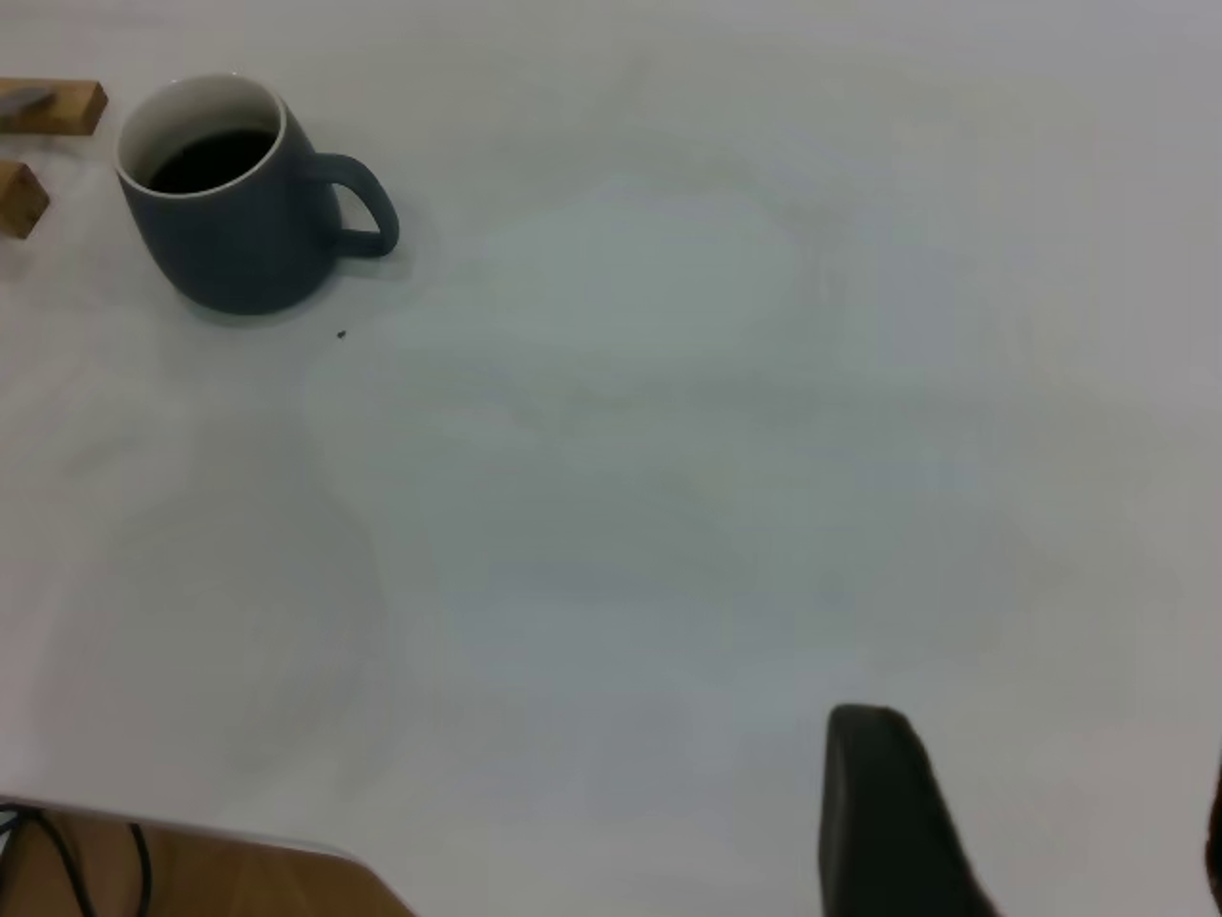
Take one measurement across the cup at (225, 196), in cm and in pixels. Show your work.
Actual size ≈ 9.1 cm
Opposite edges: (146, 240), (312, 150)
Size in pixels = sqrt((312 - 146)^2 + (240 - 150)^2) = 189 px
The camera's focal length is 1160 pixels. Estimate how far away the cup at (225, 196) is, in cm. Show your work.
Depth = focal length * actual size / size in pixels = 1160 * 9.1 / 189 = 55.9 cm
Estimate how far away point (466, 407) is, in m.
0.572
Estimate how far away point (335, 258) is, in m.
0.616
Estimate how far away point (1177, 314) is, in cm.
58.1
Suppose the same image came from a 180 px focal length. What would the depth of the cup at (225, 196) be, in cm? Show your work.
Depth = focal length * actual size / size in pixels = 180 * 9.1 / 189 = 8.7 cm
